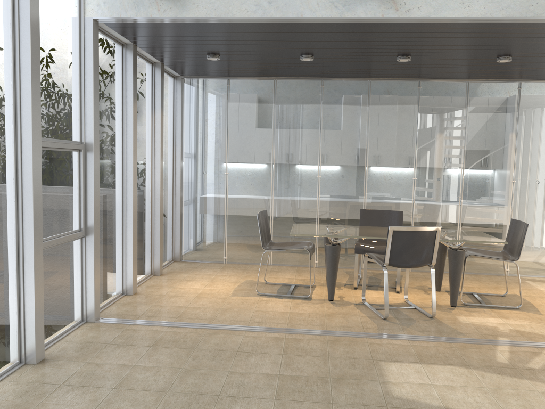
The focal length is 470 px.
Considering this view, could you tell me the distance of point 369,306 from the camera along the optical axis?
496 cm

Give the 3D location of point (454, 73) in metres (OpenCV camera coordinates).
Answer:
(2.34, -1.68, 6.06)

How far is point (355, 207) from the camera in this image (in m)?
6.76

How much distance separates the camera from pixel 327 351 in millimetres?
3759

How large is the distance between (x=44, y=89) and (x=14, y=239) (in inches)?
45.4

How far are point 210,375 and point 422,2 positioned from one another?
3312mm

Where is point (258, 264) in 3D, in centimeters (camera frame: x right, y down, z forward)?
(-20, 88, 691)

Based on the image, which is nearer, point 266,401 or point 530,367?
point 266,401

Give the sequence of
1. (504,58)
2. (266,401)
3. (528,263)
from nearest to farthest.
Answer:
(266,401) → (504,58) → (528,263)

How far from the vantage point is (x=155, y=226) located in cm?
606

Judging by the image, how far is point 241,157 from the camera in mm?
6811

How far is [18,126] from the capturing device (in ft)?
10.6

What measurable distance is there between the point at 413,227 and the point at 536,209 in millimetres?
3084

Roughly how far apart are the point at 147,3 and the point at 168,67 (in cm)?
220

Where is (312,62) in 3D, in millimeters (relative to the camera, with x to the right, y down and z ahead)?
(476, -1686, 5591)

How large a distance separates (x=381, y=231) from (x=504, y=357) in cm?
200

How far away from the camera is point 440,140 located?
21.5 feet

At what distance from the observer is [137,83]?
543 cm

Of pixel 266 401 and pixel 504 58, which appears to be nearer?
pixel 266 401

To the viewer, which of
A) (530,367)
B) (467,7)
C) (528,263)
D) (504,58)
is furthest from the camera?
(528,263)

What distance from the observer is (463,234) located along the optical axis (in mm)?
5385

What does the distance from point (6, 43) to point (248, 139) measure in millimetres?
3929

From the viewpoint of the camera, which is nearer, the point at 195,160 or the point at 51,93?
the point at 51,93
